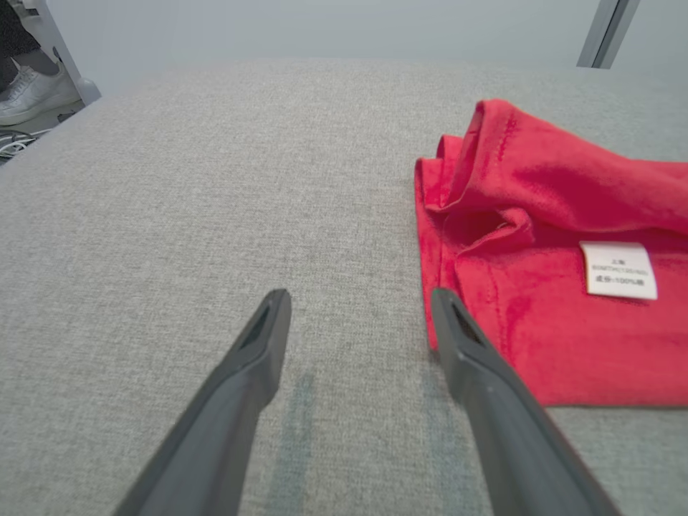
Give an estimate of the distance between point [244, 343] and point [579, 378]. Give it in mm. about 116 millimetres
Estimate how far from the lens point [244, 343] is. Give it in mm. about 84 millimetres
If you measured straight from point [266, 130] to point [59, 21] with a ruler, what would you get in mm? about 747 millimetres
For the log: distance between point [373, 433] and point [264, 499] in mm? about 41 millimetres
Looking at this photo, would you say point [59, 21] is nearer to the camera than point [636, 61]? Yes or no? no
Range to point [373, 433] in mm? about 119 millimetres
